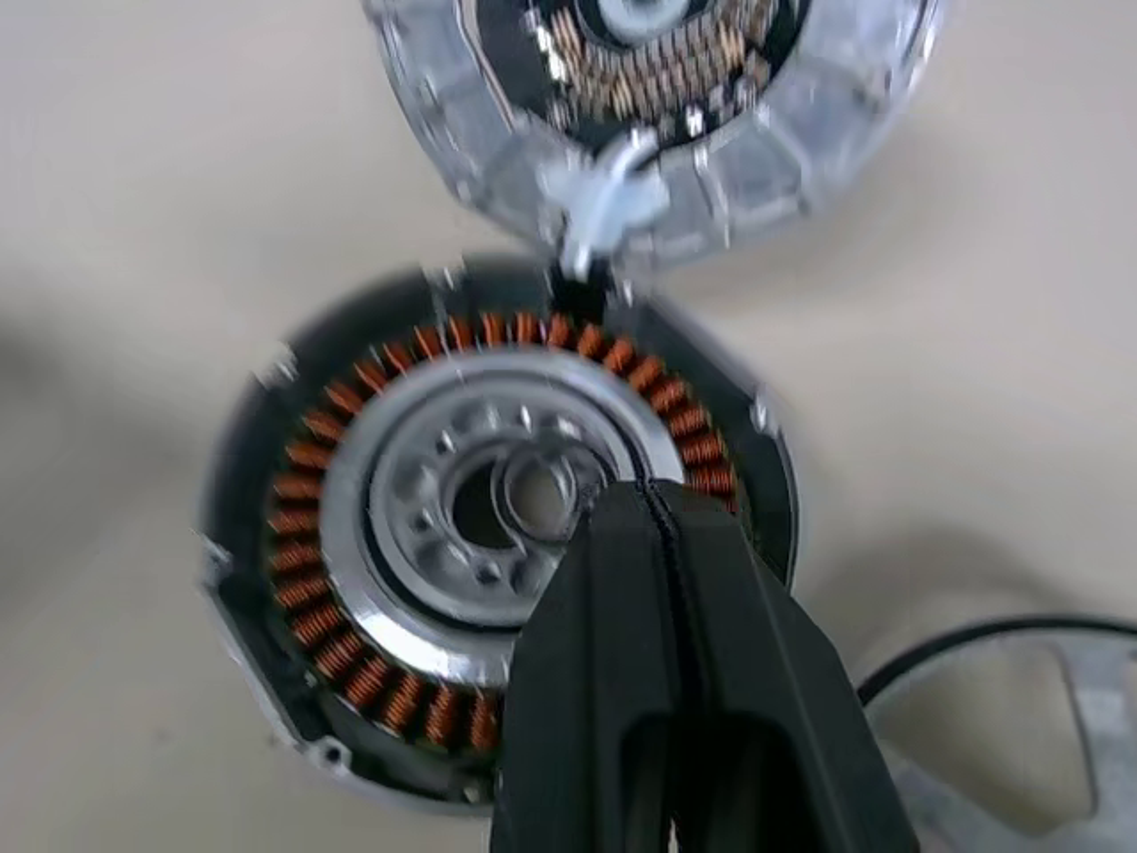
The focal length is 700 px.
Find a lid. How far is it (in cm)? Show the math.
Position in the image: (649, 134)
Endpoints: (418, 135), (882, 135)
Span in pixels = 882 - 418 = 464 px
Physical span ≈ 7.8 cm
Distance from the camera = focal length × physical span / span in pixels = 700 × 7.8 / 464 = 11.8 cm
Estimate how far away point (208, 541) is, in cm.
10.3
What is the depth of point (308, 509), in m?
0.112
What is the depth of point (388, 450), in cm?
11.4
